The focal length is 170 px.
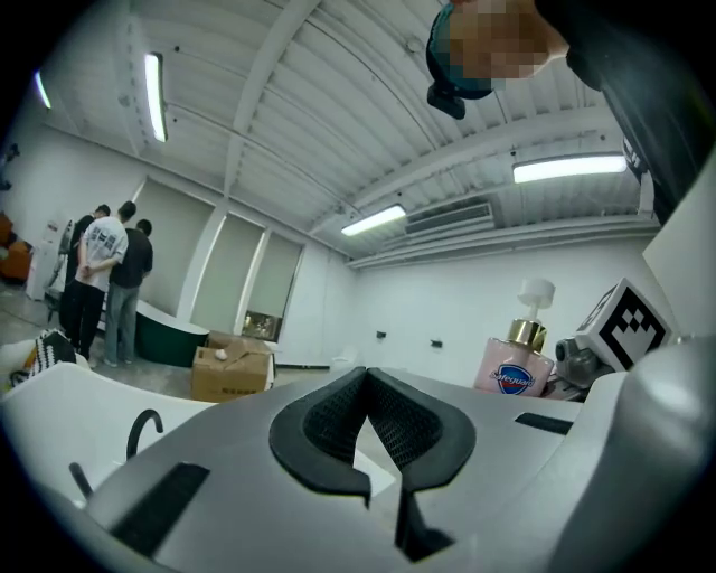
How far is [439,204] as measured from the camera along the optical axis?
185.1 centimetres

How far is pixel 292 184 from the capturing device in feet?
7.108

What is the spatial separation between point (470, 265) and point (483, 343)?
3.892ft

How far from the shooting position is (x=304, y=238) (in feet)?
11.236

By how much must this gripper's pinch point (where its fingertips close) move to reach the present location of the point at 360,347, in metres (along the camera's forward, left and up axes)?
(3.364, 0.004, -1.281)

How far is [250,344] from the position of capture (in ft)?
5.479

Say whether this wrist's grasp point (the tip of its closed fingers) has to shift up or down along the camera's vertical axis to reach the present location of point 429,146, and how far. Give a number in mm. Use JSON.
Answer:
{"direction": "up", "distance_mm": 1422}

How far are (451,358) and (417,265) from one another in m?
1.735

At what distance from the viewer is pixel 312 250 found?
354.1 cm

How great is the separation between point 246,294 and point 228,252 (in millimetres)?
812

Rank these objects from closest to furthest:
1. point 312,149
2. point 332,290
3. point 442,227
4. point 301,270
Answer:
point 312,149 < point 442,227 < point 301,270 < point 332,290

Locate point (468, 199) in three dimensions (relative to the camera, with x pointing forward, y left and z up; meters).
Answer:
(1.826, -1.385, 1.102)

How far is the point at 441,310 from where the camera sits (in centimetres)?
254.2

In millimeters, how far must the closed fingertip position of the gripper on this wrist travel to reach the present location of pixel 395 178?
2012

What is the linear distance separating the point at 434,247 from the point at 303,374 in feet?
10.489

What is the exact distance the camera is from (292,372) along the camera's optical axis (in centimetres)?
282.5

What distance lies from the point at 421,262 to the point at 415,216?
901mm

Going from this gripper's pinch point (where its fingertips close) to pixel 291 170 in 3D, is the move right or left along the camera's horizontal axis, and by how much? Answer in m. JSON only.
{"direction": "left", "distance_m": 0.935}

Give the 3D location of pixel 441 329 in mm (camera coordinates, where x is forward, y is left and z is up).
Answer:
(2446, -1260, -697)

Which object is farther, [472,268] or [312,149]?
[472,268]

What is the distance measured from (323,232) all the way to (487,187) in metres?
2.890

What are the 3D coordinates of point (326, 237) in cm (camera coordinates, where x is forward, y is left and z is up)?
(344.1, 72.6, 99.7)

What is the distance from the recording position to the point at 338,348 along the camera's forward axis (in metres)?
3.696

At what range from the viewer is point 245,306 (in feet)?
8.492

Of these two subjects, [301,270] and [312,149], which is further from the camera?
[301,270]

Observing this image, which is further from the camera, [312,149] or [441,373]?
[441,373]

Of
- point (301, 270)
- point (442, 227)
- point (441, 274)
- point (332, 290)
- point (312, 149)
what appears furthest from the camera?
point (332, 290)
